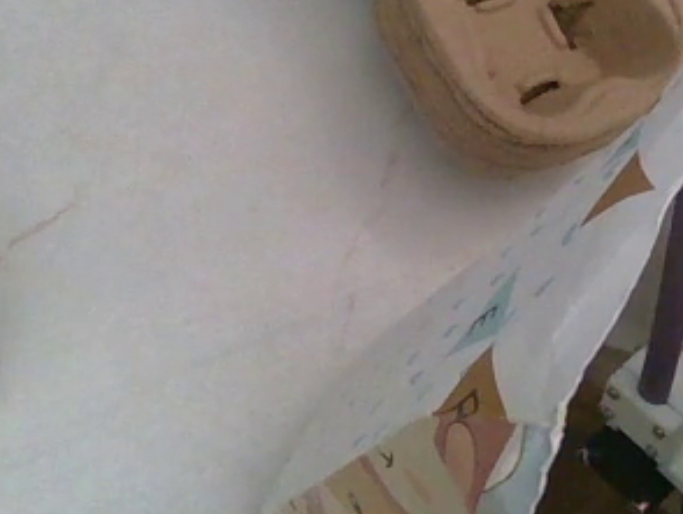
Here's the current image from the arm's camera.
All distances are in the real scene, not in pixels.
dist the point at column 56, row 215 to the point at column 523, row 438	28.0 cm
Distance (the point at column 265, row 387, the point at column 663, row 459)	16.6 cm
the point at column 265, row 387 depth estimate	34.5 cm
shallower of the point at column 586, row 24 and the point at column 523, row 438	The point at column 523, row 438
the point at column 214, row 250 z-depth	35.6 cm
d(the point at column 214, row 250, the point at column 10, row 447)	9.5 cm
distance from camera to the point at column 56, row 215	35.0 cm
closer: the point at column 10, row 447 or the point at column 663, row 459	The point at column 663, row 459
